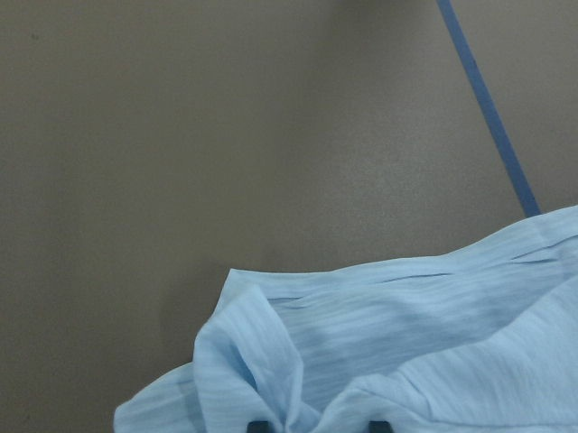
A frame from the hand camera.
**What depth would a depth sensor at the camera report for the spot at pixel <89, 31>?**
~26.8cm

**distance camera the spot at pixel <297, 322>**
~20.1cm

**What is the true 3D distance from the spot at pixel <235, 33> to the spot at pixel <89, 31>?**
~9.3cm

